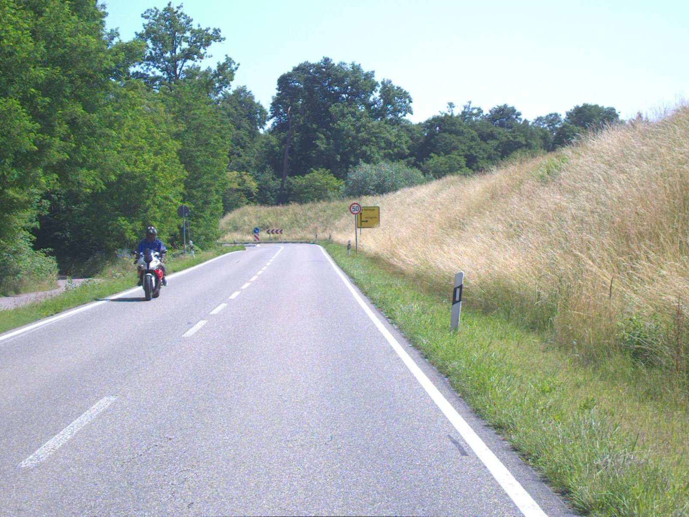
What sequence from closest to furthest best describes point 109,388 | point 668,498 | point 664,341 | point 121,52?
point 668,498
point 109,388
point 664,341
point 121,52

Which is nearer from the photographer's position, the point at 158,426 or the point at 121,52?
the point at 158,426

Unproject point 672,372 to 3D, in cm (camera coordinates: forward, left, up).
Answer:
(1434, -318, -110)

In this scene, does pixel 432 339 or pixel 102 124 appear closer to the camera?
pixel 432 339

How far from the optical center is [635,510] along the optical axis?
7.66 meters

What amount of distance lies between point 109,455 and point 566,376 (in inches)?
241

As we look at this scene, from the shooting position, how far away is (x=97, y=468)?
9419 mm

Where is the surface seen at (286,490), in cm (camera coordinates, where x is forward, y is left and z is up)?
(867, 34, -136)

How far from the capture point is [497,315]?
24071 millimetres

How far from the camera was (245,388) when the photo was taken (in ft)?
46.8

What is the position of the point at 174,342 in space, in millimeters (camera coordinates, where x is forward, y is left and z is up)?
(19897, 2294, -1128)

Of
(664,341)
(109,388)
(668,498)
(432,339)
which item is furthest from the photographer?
(432,339)

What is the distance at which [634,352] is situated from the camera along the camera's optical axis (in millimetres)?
16282

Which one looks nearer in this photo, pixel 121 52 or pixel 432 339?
pixel 432 339

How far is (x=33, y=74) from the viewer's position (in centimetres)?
4658

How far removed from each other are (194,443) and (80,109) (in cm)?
3862

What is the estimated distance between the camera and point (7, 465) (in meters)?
9.43

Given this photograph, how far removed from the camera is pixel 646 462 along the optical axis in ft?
28.5

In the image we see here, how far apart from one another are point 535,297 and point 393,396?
11.2 meters

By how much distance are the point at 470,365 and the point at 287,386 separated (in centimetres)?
214

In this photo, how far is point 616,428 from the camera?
10.3 metres

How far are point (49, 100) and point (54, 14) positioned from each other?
22.3 feet

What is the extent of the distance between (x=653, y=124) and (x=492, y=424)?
26.0 m
